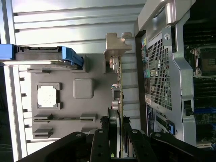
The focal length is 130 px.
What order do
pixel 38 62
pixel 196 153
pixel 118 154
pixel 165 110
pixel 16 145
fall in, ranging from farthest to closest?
pixel 16 145 → pixel 165 110 → pixel 38 62 → pixel 118 154 → pixel 196 153

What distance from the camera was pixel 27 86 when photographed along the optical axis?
332 mm

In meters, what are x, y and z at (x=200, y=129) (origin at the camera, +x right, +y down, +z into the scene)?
(0.228, 0.114, 0.321)

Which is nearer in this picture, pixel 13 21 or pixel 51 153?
pixel 51 153

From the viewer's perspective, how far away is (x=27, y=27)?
32.8cm

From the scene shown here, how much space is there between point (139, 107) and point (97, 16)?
24.9 cm

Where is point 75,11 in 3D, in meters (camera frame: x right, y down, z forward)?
(-0.080, -0.175, 0.326)

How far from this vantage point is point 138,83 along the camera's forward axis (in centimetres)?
31.7

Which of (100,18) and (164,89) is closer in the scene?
(164,89)

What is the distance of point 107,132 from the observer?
107 mm

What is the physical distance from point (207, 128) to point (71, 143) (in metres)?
0.361

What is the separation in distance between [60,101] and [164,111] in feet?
0.774

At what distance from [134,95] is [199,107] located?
15.9cm

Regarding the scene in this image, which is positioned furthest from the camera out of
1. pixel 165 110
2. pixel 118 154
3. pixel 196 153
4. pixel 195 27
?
pixel 195 27

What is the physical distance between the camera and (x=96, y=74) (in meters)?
0.327

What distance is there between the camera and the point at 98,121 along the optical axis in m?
0.330

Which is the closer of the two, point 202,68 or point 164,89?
point 164,89

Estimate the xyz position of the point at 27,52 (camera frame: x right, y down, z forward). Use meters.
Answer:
(-0.108, -0.040, 0.176)

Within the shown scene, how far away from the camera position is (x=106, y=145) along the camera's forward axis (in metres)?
0.085

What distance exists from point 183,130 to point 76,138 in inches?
5.60

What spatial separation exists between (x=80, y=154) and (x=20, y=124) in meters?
0.315

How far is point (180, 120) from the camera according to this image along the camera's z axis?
173 mm

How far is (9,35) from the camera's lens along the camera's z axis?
1.071 feet
